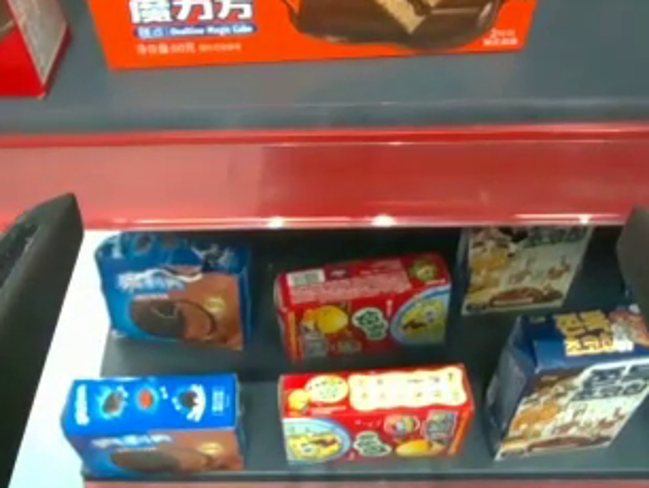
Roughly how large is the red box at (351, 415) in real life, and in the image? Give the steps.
Physical size ≈ 14.5 cm
Edge pixels: (283, 420), (472, 409)
Size in pixels = √((472 - 283)² + (420 - 409)²) = 189 px
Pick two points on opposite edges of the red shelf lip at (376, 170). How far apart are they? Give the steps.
Physical size ≈ 3.9 cm
Edge pixels: (376, 128), (377, 223)
Size in pixels = √((377 - 376)² + (223 - 128)²) = 95 px
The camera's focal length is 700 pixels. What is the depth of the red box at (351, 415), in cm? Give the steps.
Distance from the camera = focal length · physical size / size in pixels = 700 · 14.5 / 189 = 53.7 cm
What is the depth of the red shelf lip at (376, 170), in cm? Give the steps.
Distance from the camera = focal length · physical size / size in pixels = 700 · 3.9 / 95 = 28.7 cm
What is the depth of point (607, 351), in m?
0.48
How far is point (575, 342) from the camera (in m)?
0.48
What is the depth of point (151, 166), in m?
0.27
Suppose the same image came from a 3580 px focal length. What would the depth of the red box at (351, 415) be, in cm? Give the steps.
Distance from the camera = focal length · physical size / size in pixels = 3580 · 14.5 / 189 = 274.7 cm
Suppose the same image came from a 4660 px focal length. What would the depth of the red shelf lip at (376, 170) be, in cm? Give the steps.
Distance from the camera = focal length · physical size / size in pixels = 4660 · 3.9 / 95 = 191.3 cm
